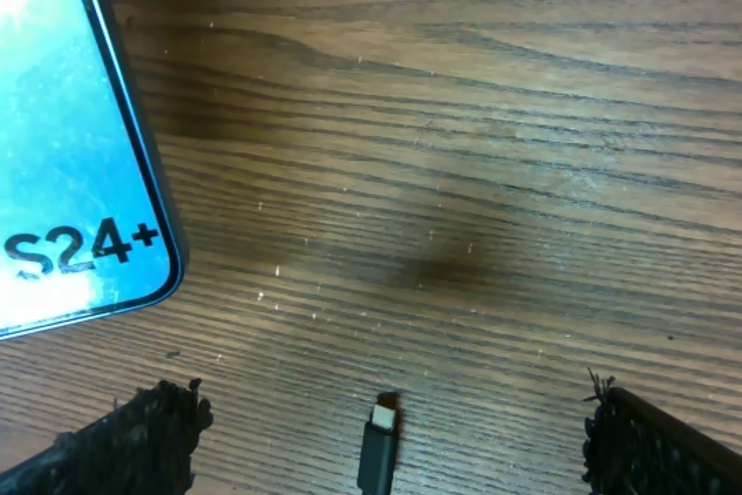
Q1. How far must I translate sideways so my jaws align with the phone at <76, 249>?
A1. Left 5.8 centimeters

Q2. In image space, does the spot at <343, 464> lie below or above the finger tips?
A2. Below

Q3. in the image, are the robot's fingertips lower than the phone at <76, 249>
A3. Yes

